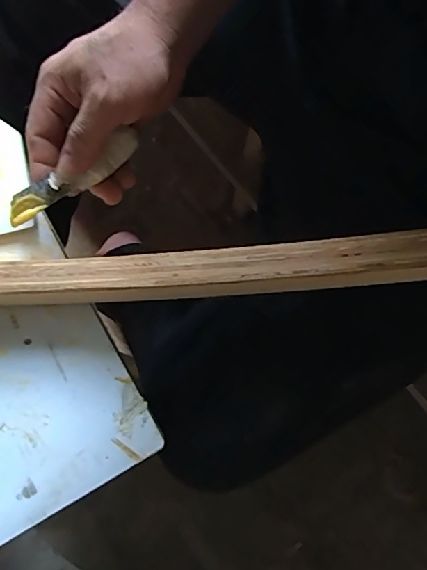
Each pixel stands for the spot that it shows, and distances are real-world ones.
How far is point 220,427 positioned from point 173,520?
0.893 m

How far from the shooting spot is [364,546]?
1.085 metres

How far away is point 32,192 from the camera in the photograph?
0.317 m

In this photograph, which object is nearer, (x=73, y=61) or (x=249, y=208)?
(x=73, y=61)

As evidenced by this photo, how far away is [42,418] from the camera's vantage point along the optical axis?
346 mm

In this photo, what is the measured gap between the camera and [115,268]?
0.325 meters

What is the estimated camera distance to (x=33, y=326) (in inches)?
14.15

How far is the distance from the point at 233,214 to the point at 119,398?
2.995ft

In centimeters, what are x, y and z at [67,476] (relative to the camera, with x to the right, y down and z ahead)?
(-10.8, 14.1, 33.8)

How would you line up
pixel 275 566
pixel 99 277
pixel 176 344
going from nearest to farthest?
pixel 99 277, pixel 176 344, pixel 275 566

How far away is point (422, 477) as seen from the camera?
1.106m

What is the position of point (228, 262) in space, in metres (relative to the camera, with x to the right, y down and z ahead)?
(0.010, -0.015, 0.316)

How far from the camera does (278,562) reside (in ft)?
3.392

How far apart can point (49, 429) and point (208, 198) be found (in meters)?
0.918

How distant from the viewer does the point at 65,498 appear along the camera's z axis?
0.336 meters

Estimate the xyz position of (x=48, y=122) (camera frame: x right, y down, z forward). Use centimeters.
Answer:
(-11.1, -10.9, 31.0)

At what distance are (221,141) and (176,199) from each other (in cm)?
31.0

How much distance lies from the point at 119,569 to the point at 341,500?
1.769 feet

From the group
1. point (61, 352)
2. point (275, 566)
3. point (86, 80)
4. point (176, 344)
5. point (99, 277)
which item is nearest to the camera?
point (86, 80)

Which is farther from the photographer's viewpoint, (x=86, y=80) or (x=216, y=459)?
(x=216, y=459)

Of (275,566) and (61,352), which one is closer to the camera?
(61,352)

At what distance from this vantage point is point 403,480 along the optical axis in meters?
1.106

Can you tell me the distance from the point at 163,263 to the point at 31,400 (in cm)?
14.7
